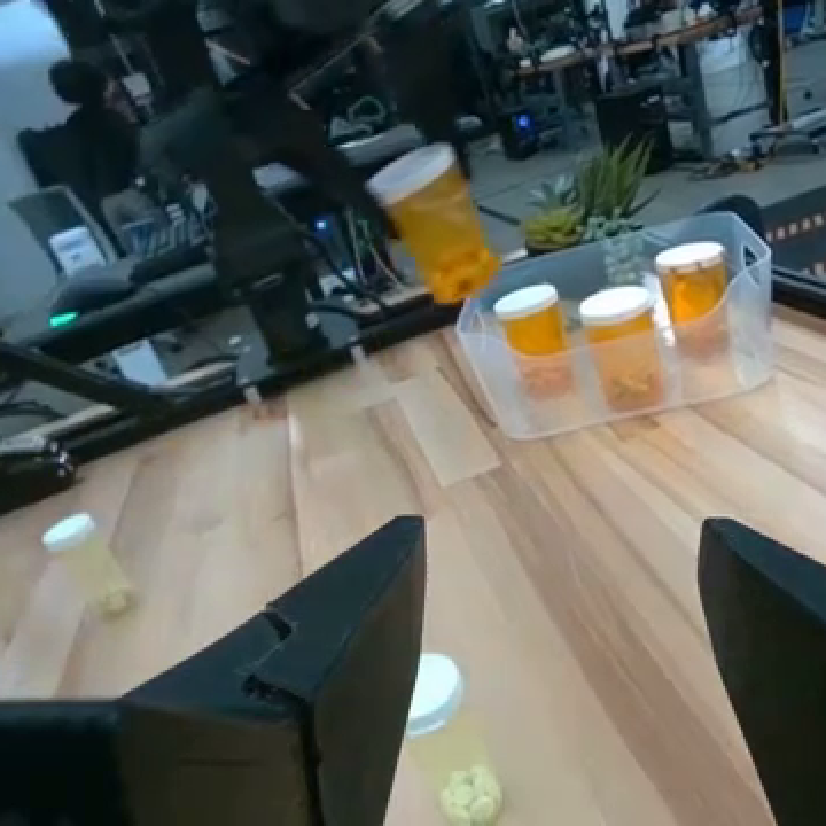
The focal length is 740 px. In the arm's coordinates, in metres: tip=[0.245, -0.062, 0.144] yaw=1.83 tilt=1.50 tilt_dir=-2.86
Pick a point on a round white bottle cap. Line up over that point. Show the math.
Round white bottle cap: at (72, 531)
Going straight down, the gripper lands: below the picture
Offset right in the picture ≈ -0.293 m
Offset up in the picture ≈ 0.262 m
Picture right, in the arm's axes = (cos(yaw), sin(yaw)) = (cos(1.83), sin(1.83)) = (-0.256, 0.967)
Picture up, in the arm's axes = (-sin(yaw), cos(yaw)) = (-0.967, -0.256)
Move = offset right * picture right + offset up * picture up = -0.293 * (-0.256, 0.967) + 0.262 * (-0.967, -0.256) = (-0.178, -0.350) m
Target = tip + move = (0.245, -0.062) + (-0.178, -0.350) = (0.067, -0.412) m
Distance to move = sqrt((-0.178)^2 + (-0.350)^2) = 0.393 m
Lined up already (within 0.02 m)? 0.393 >= 0.02, so no
